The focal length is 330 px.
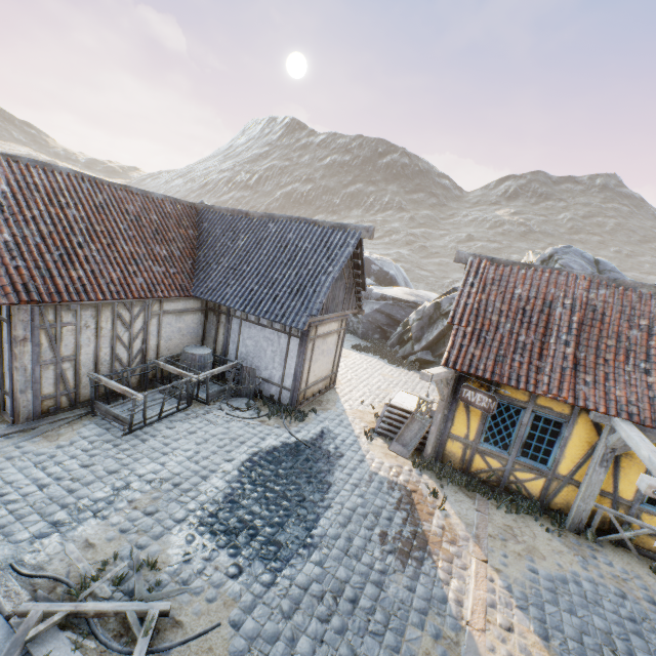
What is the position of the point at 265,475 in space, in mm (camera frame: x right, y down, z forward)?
(-1416, 3360, 7492)

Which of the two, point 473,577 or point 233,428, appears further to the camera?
point 233,428

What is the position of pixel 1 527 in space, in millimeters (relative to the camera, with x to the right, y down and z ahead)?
(-5198, 3174, 5223)

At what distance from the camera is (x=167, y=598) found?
15.3 ft

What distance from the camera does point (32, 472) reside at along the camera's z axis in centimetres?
638

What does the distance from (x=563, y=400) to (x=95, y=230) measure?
12509mm

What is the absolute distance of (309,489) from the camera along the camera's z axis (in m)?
7.30

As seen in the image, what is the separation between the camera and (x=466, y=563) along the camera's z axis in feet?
20.3

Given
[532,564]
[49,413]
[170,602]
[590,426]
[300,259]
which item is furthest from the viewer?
[300,259]

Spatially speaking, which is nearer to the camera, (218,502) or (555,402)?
(218,502)

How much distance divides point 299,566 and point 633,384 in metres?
7.80

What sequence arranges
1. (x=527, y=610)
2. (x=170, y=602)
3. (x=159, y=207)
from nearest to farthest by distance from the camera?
(x=170, y=602) < (x=527, y=610) < (x=159, y=207)

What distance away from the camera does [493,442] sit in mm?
8320

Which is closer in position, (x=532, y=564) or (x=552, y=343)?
(x=532, y=564)

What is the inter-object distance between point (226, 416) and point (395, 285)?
81.2 feet

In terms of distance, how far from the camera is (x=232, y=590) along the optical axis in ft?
16.2

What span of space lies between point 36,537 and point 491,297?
10.7m

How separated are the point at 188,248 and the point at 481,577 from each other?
12166mm

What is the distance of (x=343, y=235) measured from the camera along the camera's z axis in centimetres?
1059

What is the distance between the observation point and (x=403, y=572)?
575 centimetres

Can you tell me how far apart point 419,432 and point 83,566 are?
808 cm

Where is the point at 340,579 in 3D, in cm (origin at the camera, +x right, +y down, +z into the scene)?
(21, 415, 541)

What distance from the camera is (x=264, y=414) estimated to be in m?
9.97
